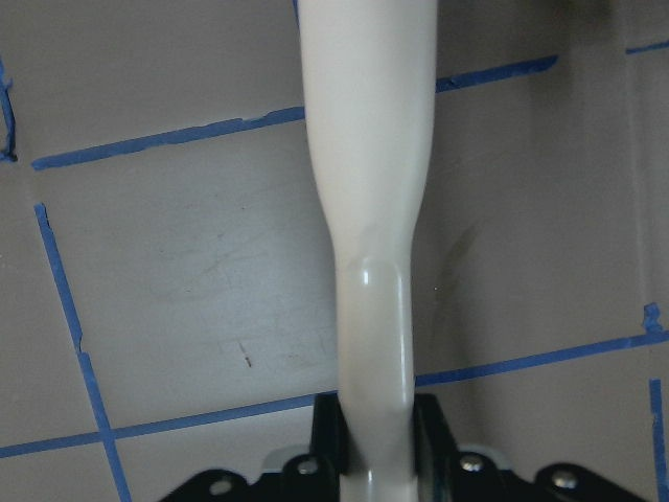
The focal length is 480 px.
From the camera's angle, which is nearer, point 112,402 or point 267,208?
point 267,208

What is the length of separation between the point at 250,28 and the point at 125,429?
0.35 m

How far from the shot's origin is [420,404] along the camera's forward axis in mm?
148

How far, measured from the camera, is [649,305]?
0.41 metres

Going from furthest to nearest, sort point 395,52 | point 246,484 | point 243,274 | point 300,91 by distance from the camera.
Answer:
point 243,274 > point 300,91 > point 395,52 > point 246,484

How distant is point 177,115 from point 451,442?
1.099ft

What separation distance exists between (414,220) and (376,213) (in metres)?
0.01

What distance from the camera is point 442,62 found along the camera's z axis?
1.219ft

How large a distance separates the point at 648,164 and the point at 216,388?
1.314 ft

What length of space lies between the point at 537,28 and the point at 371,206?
305 mm

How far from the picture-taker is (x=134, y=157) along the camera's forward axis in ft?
1.26

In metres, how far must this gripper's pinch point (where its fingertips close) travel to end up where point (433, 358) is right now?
0.27

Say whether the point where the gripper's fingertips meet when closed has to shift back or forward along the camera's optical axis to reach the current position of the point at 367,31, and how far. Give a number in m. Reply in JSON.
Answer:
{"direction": "back", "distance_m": 0.022}

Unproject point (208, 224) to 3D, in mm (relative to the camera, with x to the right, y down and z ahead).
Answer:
(-105, -23, 394)

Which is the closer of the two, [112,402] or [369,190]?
[369,190]

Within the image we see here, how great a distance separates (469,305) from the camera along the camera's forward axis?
0.41m

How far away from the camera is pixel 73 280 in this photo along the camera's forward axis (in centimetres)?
40.2

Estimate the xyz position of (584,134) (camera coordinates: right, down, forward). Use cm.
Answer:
(19.5, -9.3, 38.1)

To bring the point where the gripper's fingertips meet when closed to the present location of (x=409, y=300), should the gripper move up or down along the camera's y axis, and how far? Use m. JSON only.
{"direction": "up", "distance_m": 0.043}

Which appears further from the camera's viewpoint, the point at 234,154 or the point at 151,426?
the point at 151,426

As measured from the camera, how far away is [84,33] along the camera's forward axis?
0.37 m

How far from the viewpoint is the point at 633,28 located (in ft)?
1.20

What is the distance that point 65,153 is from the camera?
0.38m

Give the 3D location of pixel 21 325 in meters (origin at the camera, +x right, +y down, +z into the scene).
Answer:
(-0.268, 0.062, 0.409)

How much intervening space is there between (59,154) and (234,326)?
0.20 metres

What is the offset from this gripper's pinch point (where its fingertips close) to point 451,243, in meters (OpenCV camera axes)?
(0.081, -0.065, 0.237)

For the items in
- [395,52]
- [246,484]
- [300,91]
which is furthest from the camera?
[300,91]
